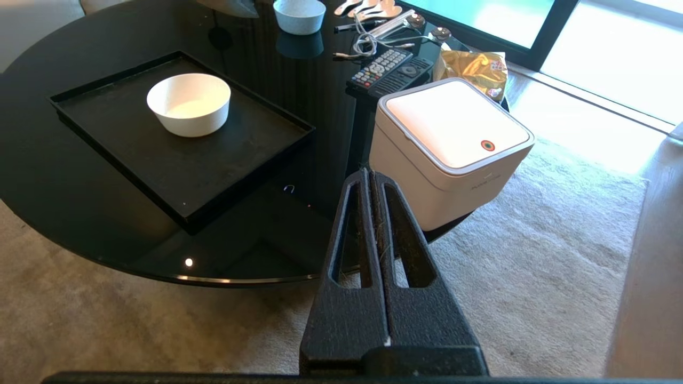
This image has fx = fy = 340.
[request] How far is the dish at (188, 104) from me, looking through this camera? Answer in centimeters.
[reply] 56.2 cm
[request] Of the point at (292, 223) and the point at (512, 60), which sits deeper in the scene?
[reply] The point at (512, 60)
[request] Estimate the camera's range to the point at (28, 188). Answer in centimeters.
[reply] 43.6 cm
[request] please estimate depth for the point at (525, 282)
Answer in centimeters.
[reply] 91.4 cm
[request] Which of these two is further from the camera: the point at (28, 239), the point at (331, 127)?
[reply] The point at (28, 239)
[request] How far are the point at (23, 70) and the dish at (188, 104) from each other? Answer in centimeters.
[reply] 32.1 cm
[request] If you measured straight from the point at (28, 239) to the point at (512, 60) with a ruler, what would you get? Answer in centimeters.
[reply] 207.5 cm
